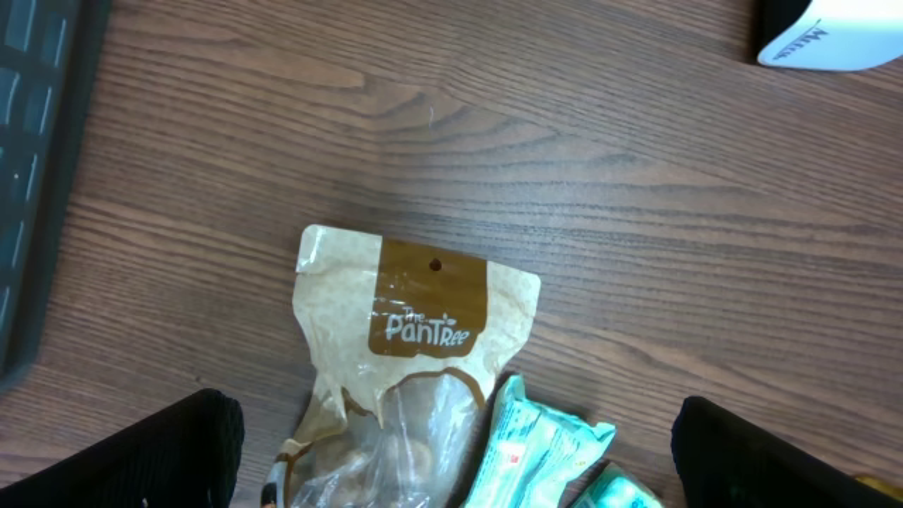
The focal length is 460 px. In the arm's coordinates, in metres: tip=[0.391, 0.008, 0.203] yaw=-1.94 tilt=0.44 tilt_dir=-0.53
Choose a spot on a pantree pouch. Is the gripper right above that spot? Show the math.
Pantree pouch: at (415, 312)
Going straight down, the gripper lands at: (429, 311)
Gap right in the picture ~ -0.008 m
Gap up in the picture ~ -0.001 m
Picture right, in the arm's axes = (cos(yaw), sin(yaw)) = (cos(-1.94), sin(-1.94)) = (-0.361, -0.933)
Picture up, in the arm's axes = (-sin(yaw), cos(yaw)) = (0.933, -0.361)
Move = gap right * picture right + gap up * picture up = -0.008 * (-0.361, -0.933) + (-0.001) * (0.933, -0.361) = (0.002, 0.008) m
New position = tip + move = (0.391, 0.008) + (0.002, 0.008) = (0.393, 0.016) m
Length of the move = sqrt(0.002**2 + 0.008**2) = 0.008 m
Lined up (within 0.02 m)? 0.008 < 0.02, so yes
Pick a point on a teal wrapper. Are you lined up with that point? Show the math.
Teal wrapper: at (610, 486)
Going straight down, the gripper lands at: (429, 311)
Gap right in the picture ~ 0.117 m
Gap up in the picture ~ -0.118 m
Picture right, in the arm's axes = (cos(yaw), sin(yaw)) = (cos(-1.94), sin(-1.94)) = (-0.361, -0.933)
Picture up, in the arm's axes = (-sin(yaw), cos(yaw)) = (0.933, -0.361)
Move = gap right * picture right + gap up * picture up = 0.117 * (-0.361, -0.933) + (-0.118) * (0.933, -0.361) = (-0.152, -0.067) m
New position = tip + move = (0.391, 0.008) + (-0.152, -0.067) = (0.239, -0.059) m
Length of the move = sqrt((-0.152)**2 + (-0.067)**2) = 0.166 m
Lined up (within 0.02 m)? 0.166 >= 0.02, so no
